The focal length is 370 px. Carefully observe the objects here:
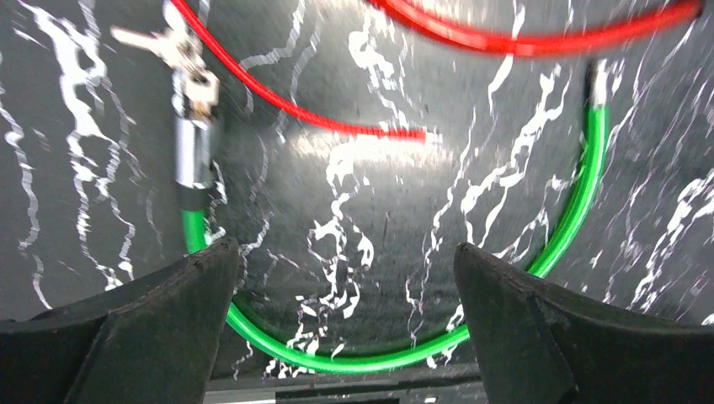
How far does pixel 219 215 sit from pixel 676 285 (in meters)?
0.462

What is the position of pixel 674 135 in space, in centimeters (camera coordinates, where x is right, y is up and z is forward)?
(26.1, 5.7, 29.0)

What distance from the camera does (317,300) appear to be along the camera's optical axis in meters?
0.294

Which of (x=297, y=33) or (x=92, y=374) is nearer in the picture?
(x=92, y=374)

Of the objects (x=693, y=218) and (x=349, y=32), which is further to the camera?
(x=693, y=218)

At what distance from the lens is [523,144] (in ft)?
0.872

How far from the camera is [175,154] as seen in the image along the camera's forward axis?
8.09 inches

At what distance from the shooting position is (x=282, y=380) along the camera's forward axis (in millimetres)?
330

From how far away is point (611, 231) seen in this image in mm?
325

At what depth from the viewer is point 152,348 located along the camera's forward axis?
8.7cm

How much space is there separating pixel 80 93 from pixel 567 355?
0.245 m

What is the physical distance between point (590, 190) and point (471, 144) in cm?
11.1

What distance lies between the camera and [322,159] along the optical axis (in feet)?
0.791

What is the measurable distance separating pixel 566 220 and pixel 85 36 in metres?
0.352

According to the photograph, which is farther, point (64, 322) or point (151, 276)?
point (151, 276)

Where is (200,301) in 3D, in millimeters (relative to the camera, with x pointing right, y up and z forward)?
(-47, -30, 114)

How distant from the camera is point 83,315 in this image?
73 mm

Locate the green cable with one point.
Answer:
[581, 194]
